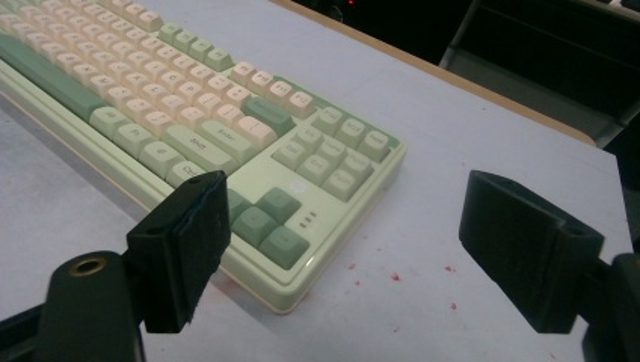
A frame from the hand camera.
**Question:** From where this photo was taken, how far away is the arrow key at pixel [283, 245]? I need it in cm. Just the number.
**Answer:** 16.3

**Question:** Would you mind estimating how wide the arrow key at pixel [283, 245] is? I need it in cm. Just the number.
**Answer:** 1.7

